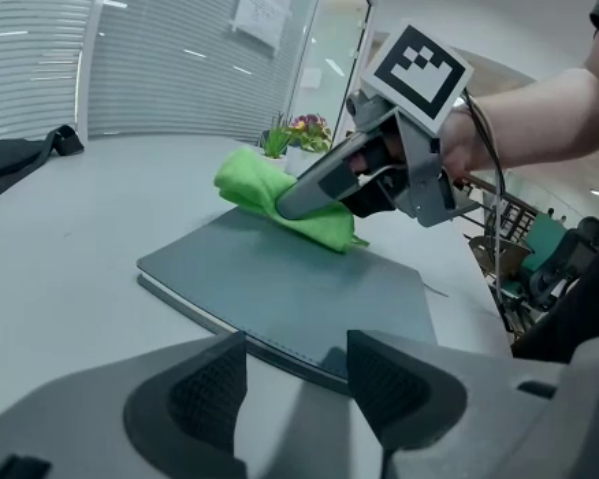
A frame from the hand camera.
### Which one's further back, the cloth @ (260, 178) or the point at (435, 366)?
That's the cloth @ (260, 178).

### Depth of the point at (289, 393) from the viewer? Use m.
I'd estimate 0.092m.

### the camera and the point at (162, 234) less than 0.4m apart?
yes

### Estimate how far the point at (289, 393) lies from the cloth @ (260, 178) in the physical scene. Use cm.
I'd say 16.0cm.

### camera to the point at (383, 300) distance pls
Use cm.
Looks like 15.4cm.

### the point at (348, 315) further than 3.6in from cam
yes

